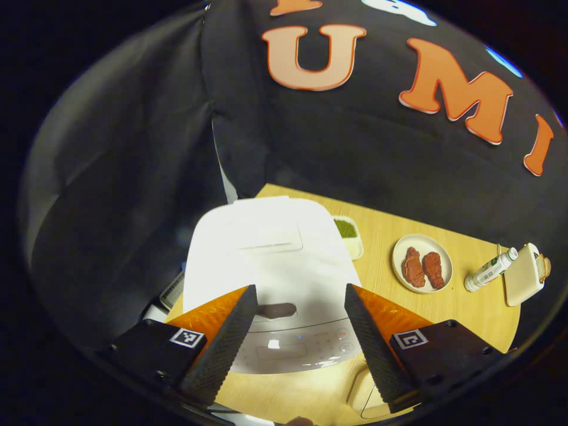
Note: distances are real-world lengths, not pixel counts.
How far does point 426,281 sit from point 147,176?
93.6 cm

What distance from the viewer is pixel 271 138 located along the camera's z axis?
0.665m

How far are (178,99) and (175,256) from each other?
0.785m

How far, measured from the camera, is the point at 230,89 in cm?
57.5

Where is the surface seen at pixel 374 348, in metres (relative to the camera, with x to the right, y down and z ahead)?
(0.046, 0.083, 0.067)

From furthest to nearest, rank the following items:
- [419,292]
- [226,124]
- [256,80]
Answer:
[226,124] > [256,80] > [419,292]

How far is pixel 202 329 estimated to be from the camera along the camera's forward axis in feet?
0.265

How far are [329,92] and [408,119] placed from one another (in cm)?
24.1

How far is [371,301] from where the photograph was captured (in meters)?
0.110

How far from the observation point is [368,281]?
1.210 feet

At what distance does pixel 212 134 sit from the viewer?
0.748 metres

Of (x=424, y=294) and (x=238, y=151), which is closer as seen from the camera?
(x=424, y=294)

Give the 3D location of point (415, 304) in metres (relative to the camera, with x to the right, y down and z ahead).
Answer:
(0.301, 0.245, 0.315)

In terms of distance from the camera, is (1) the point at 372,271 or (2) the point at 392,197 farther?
(2) the point at 392,197

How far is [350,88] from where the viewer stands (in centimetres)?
39.3

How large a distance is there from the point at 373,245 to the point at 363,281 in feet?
0.427

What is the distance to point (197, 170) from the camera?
767 millimetres

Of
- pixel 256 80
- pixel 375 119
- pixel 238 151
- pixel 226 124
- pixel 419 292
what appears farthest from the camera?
pixel 238 151

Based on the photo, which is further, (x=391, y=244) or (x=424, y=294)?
(x=391, y=244)

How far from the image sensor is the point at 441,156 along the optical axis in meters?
0.375

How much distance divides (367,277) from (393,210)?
0.346 metres

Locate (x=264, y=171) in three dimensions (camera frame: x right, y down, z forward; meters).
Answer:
(-0.089, -0.213, 0.831)

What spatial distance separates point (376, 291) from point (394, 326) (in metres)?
0.334
